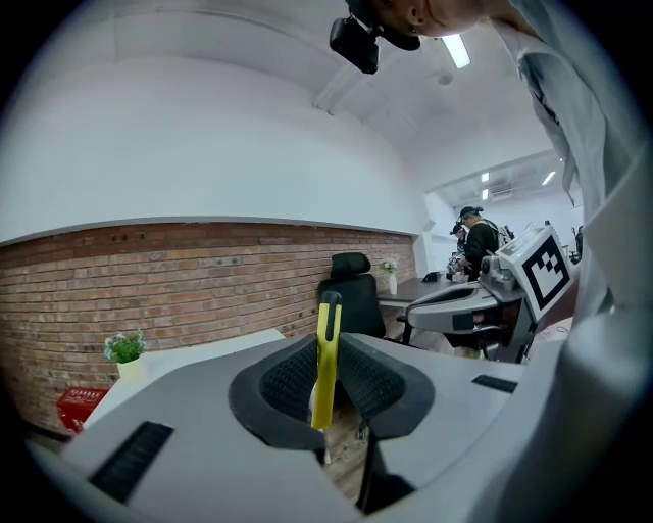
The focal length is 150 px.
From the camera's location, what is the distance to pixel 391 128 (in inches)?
75.31

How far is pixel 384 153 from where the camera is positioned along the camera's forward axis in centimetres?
208.6

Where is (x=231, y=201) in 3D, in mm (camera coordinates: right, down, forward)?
(-600, -368, 843)

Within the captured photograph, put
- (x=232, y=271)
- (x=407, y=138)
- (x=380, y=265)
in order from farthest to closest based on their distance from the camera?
1. (x=407, y=138)
2. (x=380, y=265)
3. (x=232, y=271)

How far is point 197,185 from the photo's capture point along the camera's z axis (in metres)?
0.726

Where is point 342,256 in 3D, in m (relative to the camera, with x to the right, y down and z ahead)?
(0.133, -0.028, 1.292)

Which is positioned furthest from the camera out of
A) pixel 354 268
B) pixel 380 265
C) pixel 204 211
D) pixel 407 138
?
pixel 407 138

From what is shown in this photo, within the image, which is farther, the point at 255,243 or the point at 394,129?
the point at 394,129

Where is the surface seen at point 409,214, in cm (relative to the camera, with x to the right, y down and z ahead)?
(129.9, -72.5, 218.5)

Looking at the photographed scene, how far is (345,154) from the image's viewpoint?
1523mm

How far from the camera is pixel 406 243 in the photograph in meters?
2.374

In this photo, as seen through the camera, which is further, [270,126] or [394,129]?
[394,129]

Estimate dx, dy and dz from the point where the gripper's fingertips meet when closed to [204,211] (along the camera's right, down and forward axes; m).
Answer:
(-0.729, -0.339, 0.638)

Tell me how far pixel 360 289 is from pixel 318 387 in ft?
4.182

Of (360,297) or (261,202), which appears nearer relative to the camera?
(261,202)

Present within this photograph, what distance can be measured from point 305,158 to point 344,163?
48.8 cm

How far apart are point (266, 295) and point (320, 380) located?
3.332 ft

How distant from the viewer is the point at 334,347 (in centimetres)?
10.6

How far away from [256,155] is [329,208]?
721 mm

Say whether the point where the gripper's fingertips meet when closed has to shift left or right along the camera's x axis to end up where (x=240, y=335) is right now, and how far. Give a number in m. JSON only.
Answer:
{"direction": "left", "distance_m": 0.565}

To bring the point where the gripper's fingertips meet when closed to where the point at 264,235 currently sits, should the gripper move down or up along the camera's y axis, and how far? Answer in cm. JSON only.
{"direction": "up", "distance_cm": 23.8}

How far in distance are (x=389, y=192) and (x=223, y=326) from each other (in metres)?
2.297

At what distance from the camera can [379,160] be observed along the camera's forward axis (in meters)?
1.928

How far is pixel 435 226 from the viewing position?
100.77 inches

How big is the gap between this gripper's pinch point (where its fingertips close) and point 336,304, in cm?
2.0

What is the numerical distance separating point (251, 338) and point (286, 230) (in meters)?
0.831

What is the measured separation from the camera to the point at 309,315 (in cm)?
117.4
